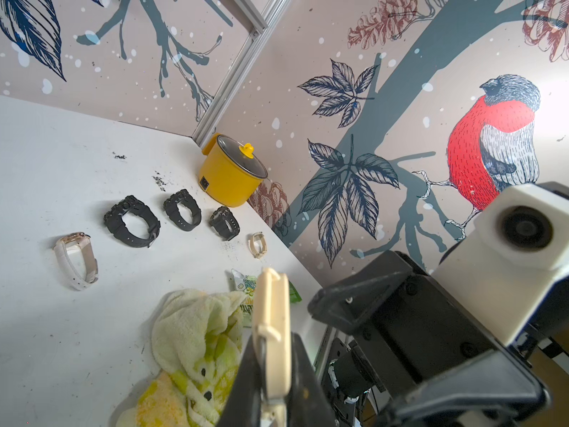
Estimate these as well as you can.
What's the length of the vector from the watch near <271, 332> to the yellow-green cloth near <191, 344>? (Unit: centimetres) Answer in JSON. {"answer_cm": 27.3}
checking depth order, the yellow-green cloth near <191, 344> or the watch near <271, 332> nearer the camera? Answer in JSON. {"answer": "watch"}
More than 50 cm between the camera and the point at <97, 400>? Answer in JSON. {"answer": false}
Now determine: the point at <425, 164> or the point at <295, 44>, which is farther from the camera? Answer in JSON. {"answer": "point at <295, 44>"}
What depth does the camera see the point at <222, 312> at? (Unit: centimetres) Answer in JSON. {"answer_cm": 32.4}
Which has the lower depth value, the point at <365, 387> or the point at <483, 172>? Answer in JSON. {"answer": "point at <365, 387>"}
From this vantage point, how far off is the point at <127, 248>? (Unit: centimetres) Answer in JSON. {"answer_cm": 36.6}
